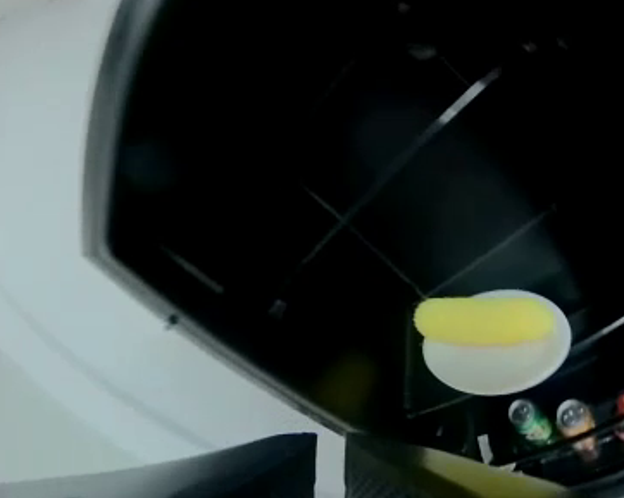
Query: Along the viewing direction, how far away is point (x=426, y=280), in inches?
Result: Looks like 16.4 inches.
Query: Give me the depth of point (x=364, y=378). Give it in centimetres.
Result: It's roughly 26.0 centimetres from the lens.
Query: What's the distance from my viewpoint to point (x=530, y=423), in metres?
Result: Its depth is about 0.316 metres.
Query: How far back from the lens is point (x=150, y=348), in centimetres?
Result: 51.0 centimetres, roughly.
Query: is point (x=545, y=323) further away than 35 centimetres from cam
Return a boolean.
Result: false
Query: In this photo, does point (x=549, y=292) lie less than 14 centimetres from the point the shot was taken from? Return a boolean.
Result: false
